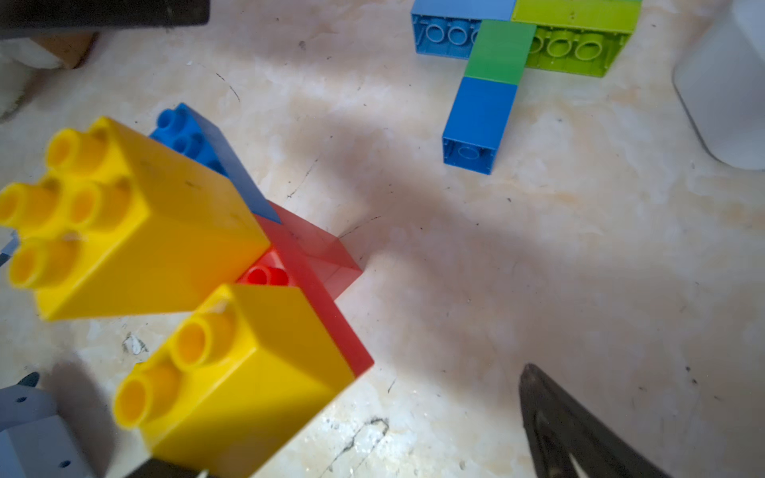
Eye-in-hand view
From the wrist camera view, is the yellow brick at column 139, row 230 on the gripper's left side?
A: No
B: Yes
B
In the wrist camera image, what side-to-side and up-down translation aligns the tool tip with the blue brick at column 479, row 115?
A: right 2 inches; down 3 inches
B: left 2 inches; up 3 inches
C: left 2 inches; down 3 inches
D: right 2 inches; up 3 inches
D
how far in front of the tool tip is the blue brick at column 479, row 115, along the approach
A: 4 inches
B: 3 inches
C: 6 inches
A
